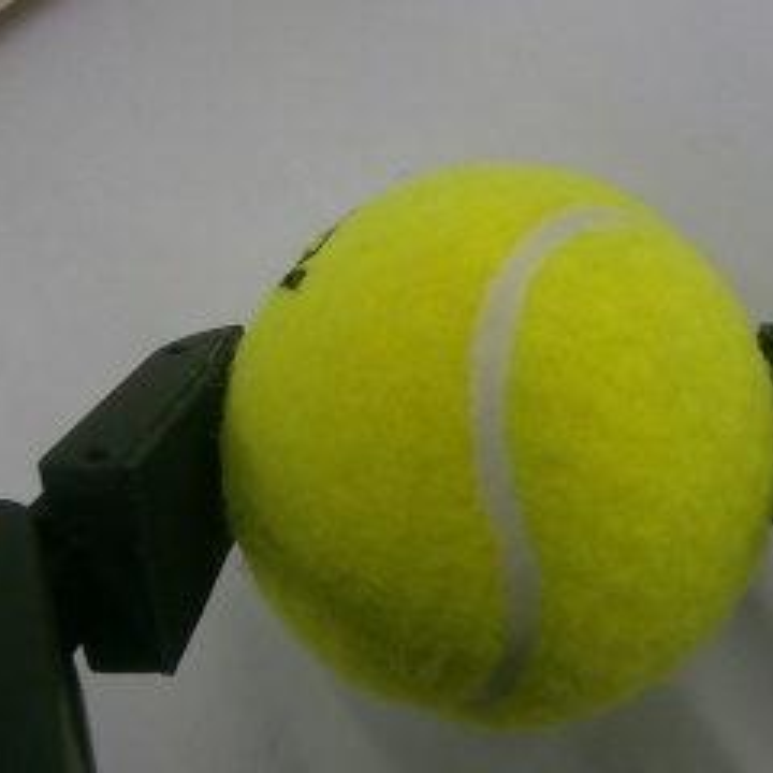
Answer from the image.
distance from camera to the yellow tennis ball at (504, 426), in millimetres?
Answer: 64 mm
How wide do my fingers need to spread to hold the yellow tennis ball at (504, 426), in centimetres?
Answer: 5.9 cm
